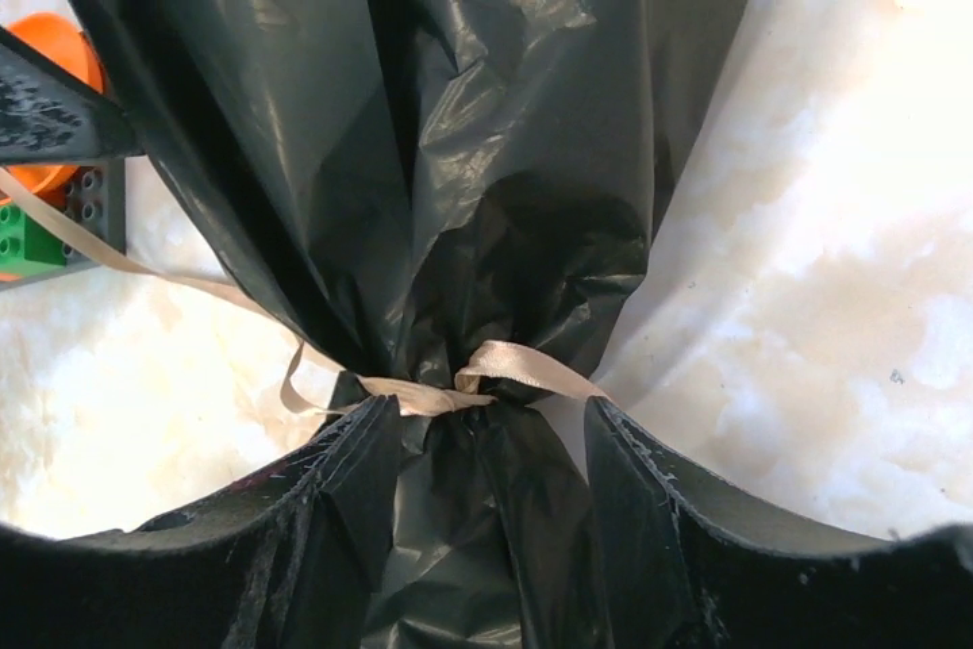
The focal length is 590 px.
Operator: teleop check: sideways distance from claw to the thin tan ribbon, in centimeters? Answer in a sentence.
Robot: It's 0.7 cm right.
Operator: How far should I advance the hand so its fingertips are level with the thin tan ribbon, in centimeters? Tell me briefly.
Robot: 1.1 cm along the approach axis.
